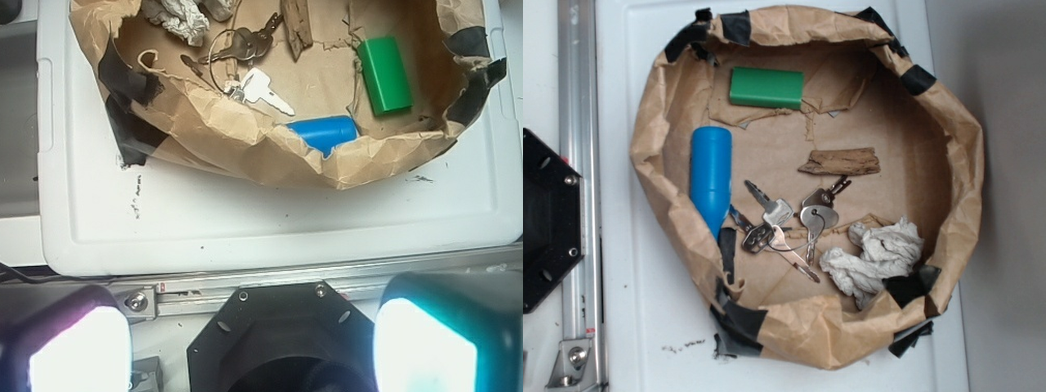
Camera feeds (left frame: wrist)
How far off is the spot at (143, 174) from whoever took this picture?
0.280 m

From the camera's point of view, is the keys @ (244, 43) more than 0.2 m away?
Yes

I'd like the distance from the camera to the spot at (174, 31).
0.270 m

